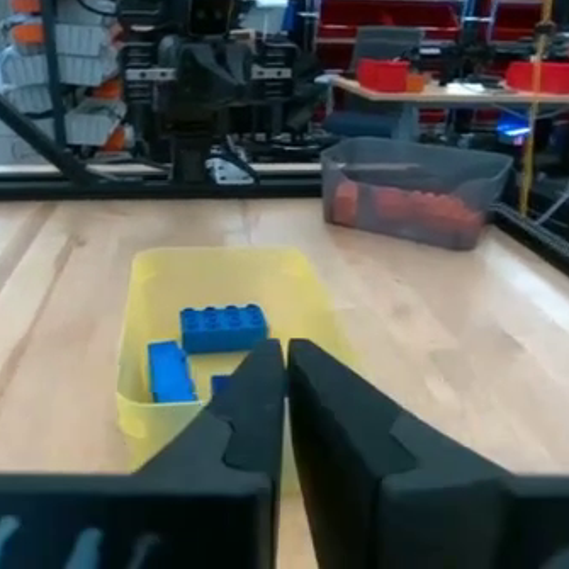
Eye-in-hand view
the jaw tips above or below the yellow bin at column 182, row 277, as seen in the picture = below
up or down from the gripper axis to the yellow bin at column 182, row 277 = down
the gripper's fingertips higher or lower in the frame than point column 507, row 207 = lower
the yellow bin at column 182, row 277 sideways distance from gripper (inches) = left: 1.8
